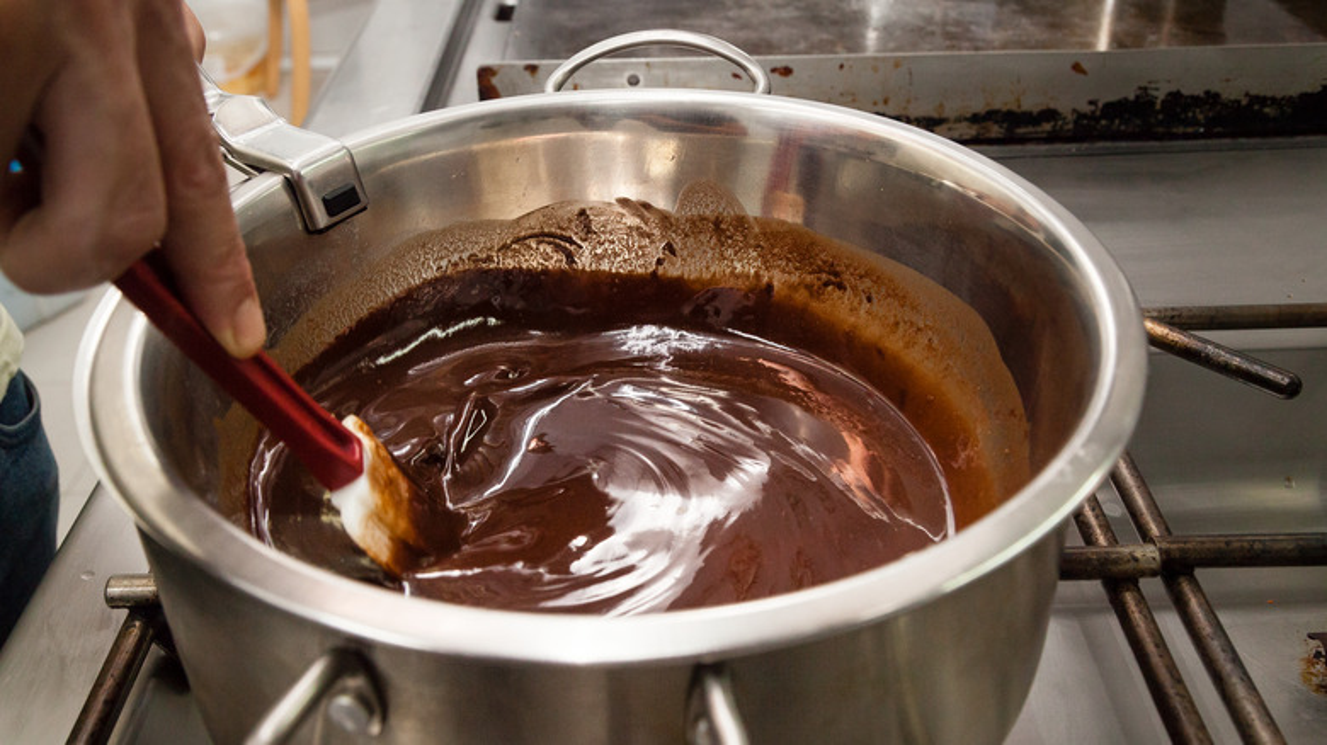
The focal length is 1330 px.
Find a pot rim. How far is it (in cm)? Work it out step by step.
Position in the image: (671, 626)
Opposite edges: (126, 507), (1139, 405)
Apparent span = sqrt((1139 - 126)^2 + (507 - 405)^2) = 1018 px
Physical span ≈ 25.8 cm
Depth = focal length * physical span / apparent span = 1330 * 25.8 / 1018 = 33.7 cm
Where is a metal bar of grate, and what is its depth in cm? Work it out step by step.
Position in the image: (1222, 359)
Opposite edges: (1144, 325), (1298, 390)
Apparent span = sqrt((1298 - 1144)^2 + (390 - 325)^2) = 167 px
Physical span ≈ 6.2 cm
Depth = focal length * physical span / apparent span = 1330 * 6.2 / 167 = 49.4 cm
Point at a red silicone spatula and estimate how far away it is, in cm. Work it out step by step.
Position in the image: (296, 427)
Opposite edges: (130, 267), (426, 550)
Apparent span = sqrt((426 - 130)^2 + (550 - 267)^2) = 410 px
Physical span ≈ 13.7 cm
Depth = focal length * physical span / apparent span = 1330 * 13.7 / 410 = 44.4 cm
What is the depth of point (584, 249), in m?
0.592
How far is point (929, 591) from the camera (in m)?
0.327
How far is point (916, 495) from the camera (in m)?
0.528
